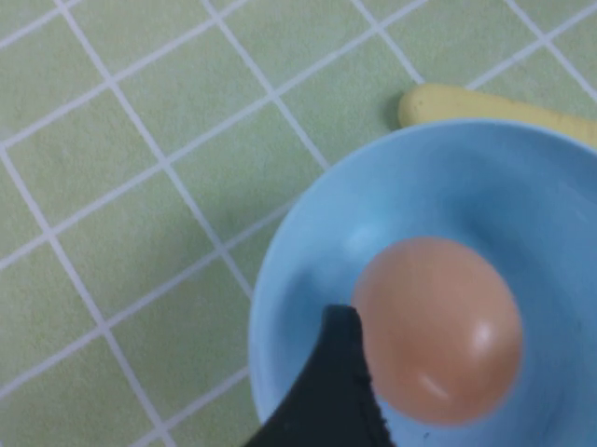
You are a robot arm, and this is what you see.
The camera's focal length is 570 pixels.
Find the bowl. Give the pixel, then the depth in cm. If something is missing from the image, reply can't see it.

(x=298, y=278), 18.9 cm

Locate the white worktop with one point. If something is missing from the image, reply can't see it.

can't see it

